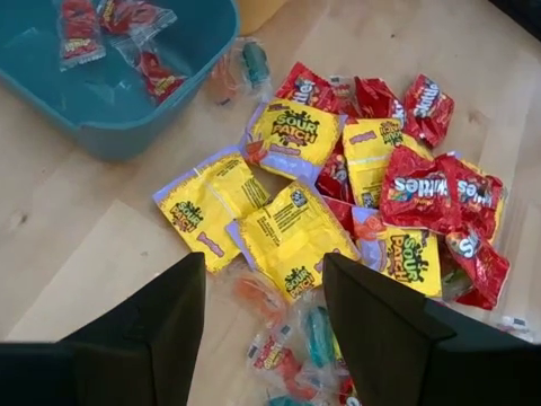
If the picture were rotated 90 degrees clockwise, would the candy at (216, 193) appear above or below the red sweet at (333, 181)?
above
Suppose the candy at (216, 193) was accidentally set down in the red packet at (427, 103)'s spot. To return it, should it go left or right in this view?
left
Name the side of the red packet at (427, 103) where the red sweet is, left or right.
left
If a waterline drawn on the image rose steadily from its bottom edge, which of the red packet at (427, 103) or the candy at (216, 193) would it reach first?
the candy
